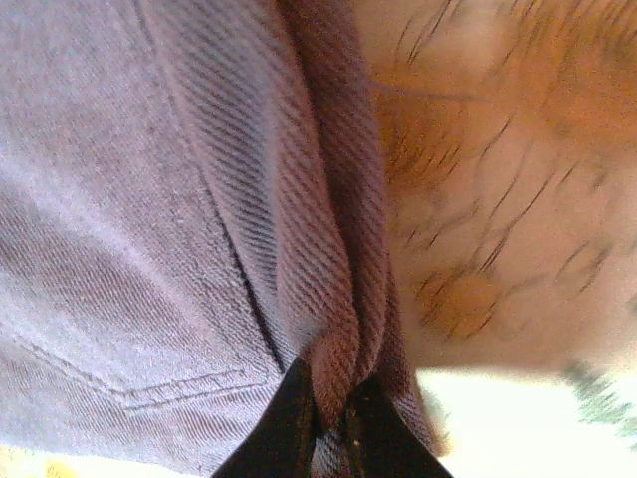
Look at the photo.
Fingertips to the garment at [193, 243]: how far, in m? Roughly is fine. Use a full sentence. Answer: The gap between the jaw tips and the garment is about 0.05 m.
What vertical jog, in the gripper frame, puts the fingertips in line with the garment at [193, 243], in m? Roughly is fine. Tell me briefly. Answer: Move the gripper 0.03 m up.
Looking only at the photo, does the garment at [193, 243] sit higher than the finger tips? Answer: Yes.
